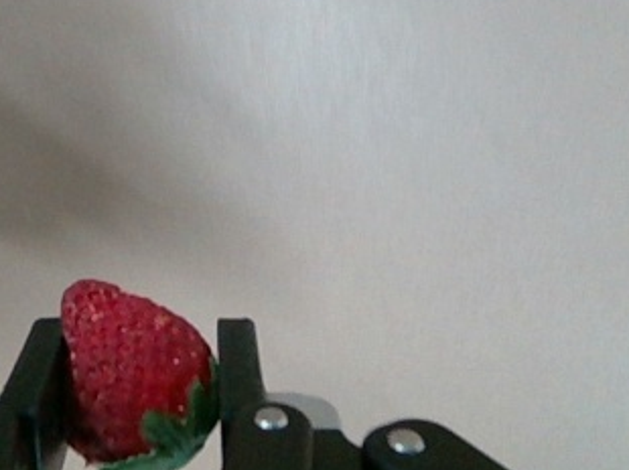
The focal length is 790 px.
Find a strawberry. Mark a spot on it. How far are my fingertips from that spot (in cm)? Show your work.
Where the fingertips would meet: at (146, 408), depth ≈ 16.4 cm
Strawberry: at (145, 402), depth ≈ 13.0 cm
Forward = object depth - fingertip depth = 13.0 - 16.4 = -3.4 cm
Right of the fingertips ≈ 0.2 cm
Down from the fingertips ≈ -1.3 cm
Total distance = √(forward² + right² + down²) = √((-3.4)² + 0.2² + (-1.3)²) = 3.6 cm
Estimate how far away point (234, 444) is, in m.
0.107
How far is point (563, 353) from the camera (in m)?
0.249
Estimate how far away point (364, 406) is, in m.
0.247
